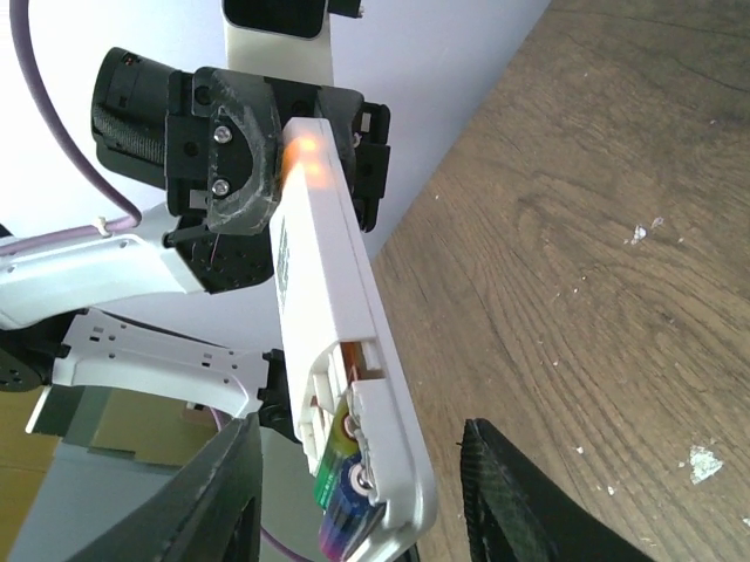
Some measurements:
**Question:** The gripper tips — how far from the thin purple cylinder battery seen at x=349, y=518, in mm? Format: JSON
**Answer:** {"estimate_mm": 16}

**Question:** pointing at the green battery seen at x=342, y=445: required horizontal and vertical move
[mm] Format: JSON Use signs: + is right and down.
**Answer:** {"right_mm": -7, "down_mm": -5}

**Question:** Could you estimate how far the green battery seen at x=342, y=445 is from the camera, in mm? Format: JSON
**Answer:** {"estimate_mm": 89}

